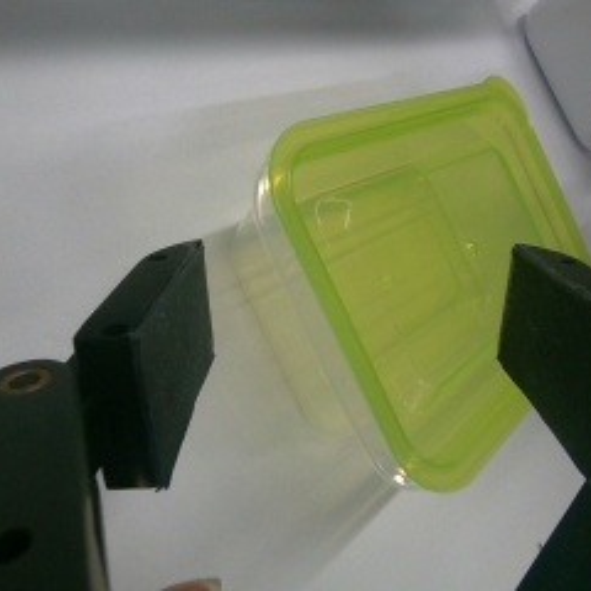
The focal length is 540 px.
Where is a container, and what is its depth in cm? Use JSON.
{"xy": [375, 269], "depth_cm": 21.7}
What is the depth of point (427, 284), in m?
0.235
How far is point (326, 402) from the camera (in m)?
0.188
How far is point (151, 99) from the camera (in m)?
0.176
